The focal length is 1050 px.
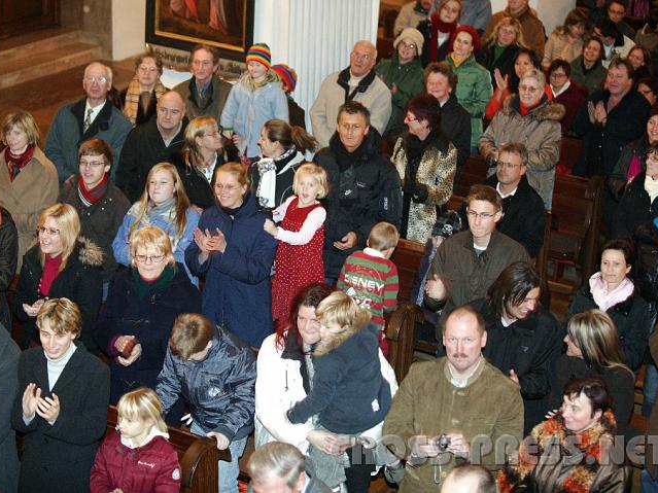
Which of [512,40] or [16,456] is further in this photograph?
[512,40]

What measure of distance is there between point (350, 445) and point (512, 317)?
3.65ft

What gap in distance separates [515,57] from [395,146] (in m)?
3.25

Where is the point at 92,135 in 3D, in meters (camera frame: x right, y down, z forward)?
(-1.81, -0.85, 8.00)

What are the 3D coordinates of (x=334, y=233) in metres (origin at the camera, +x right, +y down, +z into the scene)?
(0.03, -0.09, 7.11)

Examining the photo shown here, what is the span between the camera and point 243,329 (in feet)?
21.3

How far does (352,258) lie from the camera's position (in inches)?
244

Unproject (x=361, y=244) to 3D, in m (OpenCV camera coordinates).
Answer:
(0.22, -0.01, 7.04)

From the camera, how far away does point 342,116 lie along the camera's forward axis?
7.06 metres

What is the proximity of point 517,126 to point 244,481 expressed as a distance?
377 centimetres

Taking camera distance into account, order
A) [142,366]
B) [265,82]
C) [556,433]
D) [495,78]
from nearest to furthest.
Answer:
[556,433] < [142,366] < [265,82] < [495,78]

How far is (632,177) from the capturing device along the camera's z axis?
787 cm

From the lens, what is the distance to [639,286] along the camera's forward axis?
657 centimetres

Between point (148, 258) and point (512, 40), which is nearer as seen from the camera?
point (148, 258)

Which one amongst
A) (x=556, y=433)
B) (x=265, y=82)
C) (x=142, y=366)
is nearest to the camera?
(x=556, y=433)

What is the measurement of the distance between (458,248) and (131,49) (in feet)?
29.3

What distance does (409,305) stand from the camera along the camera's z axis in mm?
6188

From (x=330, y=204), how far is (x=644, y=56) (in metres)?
5.18

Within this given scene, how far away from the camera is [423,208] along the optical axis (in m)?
7.53

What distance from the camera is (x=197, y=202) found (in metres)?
7.30

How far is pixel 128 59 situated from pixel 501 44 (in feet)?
18.6

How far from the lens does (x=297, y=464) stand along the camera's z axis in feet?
14.5

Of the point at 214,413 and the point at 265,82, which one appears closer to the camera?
the point at 214,413
